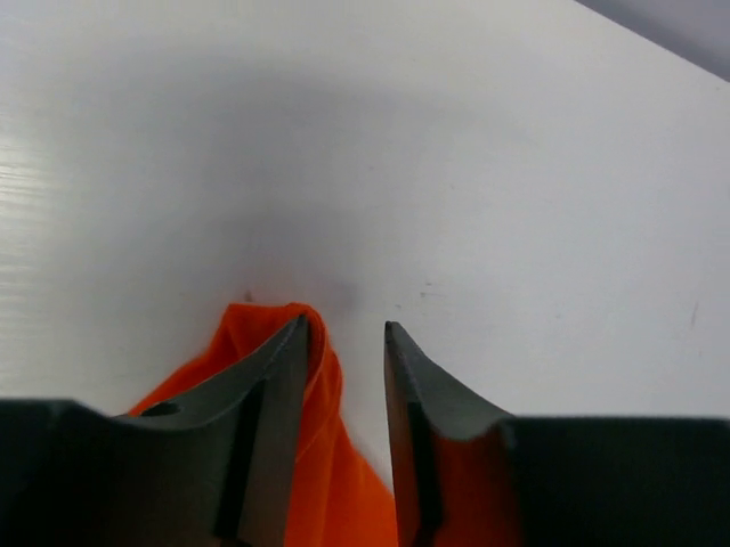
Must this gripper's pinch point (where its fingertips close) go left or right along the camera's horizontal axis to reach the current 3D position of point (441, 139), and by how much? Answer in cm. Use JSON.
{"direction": "right", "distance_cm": 3.9}

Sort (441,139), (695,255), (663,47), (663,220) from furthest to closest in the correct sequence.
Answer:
1. (695,255)
2. (663,220)
3. (663,47)
4. (441,139)

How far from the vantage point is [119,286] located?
0.454ft

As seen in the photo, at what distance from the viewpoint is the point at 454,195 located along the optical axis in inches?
7.71

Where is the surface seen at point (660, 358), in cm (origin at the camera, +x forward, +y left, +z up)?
(32.9, -22.2, -6.1)

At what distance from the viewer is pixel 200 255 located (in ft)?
0.487

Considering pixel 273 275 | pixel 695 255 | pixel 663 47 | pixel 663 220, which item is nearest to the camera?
pixel 273 275

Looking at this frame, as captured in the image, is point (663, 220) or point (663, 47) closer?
point (663, 47)

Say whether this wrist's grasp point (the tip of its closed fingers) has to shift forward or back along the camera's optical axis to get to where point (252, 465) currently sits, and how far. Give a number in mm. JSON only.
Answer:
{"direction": "back", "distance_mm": 65}

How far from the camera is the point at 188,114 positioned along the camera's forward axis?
137mm

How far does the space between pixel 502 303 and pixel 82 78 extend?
0.195m

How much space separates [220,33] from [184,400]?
113 mm

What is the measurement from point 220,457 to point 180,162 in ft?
0.338

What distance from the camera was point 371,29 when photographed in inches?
6.31

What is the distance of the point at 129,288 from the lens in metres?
0.140

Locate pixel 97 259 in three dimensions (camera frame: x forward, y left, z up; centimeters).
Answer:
(13.4, 8.0, 0.5)

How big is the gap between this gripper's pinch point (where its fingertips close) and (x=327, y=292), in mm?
30

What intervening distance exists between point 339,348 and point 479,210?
9.0 centimetres

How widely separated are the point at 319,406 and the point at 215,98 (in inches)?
4.49

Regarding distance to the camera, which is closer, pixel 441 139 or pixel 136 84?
pixel 136 84

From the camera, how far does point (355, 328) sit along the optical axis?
0.610ft

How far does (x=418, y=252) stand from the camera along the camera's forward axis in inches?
7.60

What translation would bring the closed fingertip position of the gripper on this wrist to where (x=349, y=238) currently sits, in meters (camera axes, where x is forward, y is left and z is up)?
(0.026, -0.001, 0.032)

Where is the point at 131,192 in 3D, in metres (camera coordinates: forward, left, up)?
(0.134, 0.070, 0.026)

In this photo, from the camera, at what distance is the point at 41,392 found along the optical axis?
13.4 centimetres

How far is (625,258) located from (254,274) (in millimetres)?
232

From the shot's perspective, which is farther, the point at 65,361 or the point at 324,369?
the point at 324,369
